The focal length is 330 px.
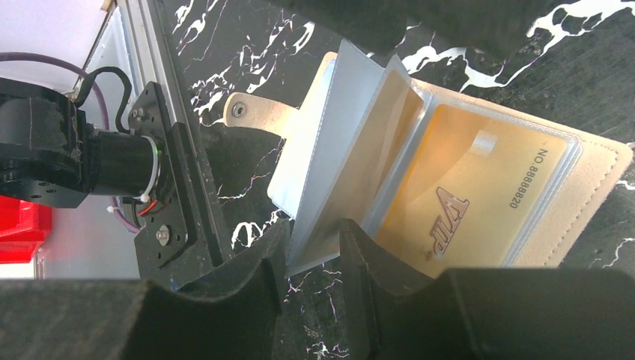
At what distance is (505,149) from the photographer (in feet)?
0.428

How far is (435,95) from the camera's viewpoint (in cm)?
15.9

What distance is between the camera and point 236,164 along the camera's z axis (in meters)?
0.260

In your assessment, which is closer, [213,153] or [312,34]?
[312,34]

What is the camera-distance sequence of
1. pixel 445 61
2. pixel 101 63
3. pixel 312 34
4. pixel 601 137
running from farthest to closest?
pixel 101 63 → pixel 312 34 → pixel 445 61 → pixel 601 137

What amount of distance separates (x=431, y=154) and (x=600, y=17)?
8.0 centimetres

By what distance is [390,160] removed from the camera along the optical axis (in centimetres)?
15.6

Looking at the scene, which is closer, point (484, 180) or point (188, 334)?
point (188, 334)

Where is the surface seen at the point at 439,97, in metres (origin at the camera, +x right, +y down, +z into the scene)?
(0.059, -0.042, 0.158)

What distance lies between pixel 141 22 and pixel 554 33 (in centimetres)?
44.4

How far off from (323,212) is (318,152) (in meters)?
0.025

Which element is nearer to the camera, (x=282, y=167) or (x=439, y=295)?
(x=439, y=295)

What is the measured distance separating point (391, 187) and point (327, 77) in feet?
0.281

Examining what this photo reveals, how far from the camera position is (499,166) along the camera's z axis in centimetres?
13.1

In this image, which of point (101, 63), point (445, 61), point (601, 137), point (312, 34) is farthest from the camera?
point (101, 63)

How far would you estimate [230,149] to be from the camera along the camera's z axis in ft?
0.875

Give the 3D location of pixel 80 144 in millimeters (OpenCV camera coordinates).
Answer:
(-196, -32, 265)

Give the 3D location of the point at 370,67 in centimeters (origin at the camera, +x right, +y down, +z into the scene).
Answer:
(1.9, -4.2, 11.7)

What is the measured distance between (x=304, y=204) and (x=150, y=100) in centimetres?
30.8

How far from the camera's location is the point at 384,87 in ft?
0.395

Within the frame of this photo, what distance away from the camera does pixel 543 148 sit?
0.402 ft

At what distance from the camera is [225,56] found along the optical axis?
28.2cm
